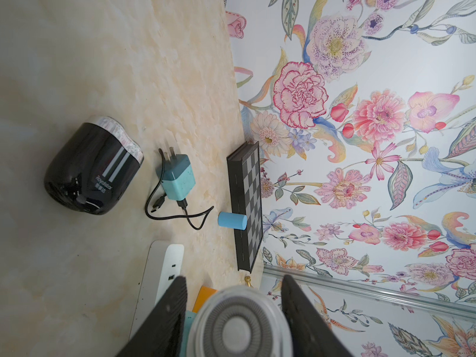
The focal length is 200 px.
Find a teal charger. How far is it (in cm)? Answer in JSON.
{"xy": [178, 182], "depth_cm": 25.0}
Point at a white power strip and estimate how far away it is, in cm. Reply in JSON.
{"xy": [162, 268], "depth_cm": 23.6}
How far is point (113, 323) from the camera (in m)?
0.203
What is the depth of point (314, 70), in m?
0.462
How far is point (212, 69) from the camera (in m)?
0.384
